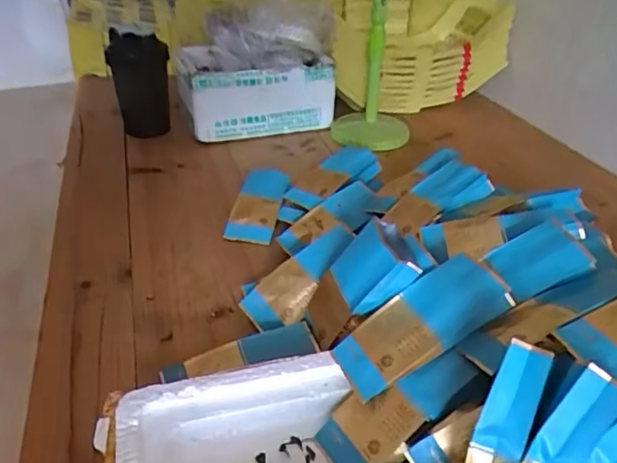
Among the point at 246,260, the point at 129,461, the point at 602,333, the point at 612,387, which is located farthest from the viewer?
the point at 246,260

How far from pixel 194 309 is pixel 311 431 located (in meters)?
0.178

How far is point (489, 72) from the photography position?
0.966m

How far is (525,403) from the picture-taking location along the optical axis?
0.953ft

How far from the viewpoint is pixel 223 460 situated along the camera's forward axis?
0.372m

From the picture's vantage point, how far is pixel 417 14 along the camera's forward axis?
1.078 m

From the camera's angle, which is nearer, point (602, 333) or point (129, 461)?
point (602, 333)

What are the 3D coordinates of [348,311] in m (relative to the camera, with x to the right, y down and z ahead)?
(0.031, 0.063, 0.432)

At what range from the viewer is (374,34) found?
0.855 meters

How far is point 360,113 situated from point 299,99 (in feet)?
0.366

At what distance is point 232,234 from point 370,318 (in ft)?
0.848

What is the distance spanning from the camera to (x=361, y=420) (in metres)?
0.374

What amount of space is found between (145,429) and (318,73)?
1.930ft

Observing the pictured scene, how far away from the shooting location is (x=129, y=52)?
762 mm

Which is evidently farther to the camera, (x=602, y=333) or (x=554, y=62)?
(x=554, y=62)

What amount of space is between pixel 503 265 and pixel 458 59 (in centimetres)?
62.8

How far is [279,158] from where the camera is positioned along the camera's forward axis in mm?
766

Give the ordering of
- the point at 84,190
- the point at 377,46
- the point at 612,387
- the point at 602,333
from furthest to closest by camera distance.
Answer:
the point at 377,46, the point at 84,190, the point at 602,333, the point at 612,387

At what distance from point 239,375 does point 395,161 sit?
0.517 m

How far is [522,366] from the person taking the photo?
0.291 meters

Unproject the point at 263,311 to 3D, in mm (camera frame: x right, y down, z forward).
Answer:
(-41, 73, 505)

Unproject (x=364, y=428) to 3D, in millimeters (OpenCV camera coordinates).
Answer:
(37, 132, 370)

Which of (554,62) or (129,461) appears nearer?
(129,461)
